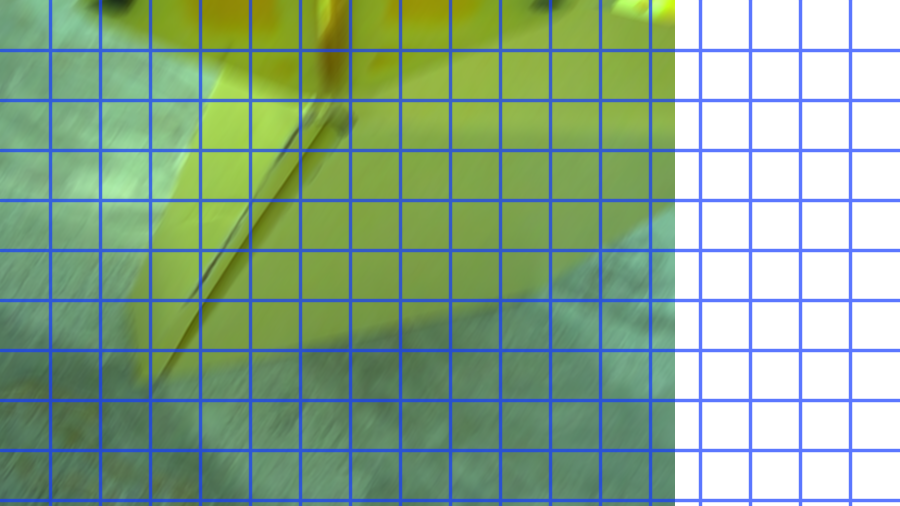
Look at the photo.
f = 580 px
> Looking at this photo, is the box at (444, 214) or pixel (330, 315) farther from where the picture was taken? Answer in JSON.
{"result": "pixel (330, 315)"}
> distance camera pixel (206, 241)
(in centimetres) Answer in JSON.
{"result_cm": 13.8}
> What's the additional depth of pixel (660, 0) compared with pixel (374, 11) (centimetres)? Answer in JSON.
{"result_cm": 14.7}
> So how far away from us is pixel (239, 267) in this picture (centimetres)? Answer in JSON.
{"result_cm": 13.6}
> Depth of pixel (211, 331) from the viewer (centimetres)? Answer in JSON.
{"result_cm": 16.7}
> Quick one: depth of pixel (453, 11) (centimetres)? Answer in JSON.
{"result_cm": 7.3}
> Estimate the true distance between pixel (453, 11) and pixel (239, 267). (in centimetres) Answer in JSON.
{"result_cm": 8.1}
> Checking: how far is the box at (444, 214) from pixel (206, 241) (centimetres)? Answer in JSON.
{"result_cm": 6.1}
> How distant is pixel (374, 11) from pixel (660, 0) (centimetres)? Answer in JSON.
{"result_cm": 19.7}
